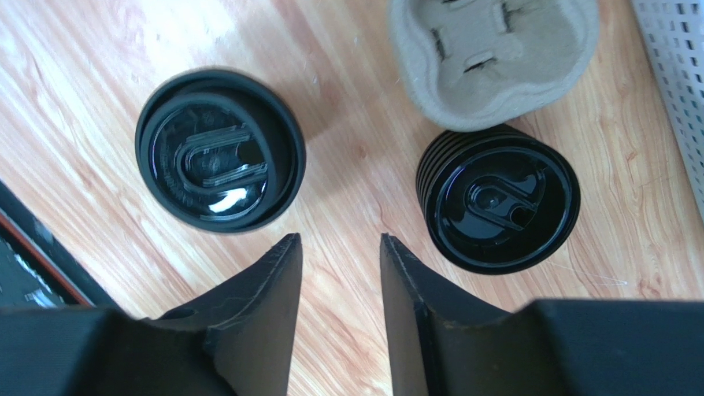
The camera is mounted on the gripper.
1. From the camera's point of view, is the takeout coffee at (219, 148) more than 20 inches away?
no
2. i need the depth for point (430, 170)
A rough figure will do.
10 inches
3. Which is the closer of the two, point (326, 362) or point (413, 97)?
point (413, 97)
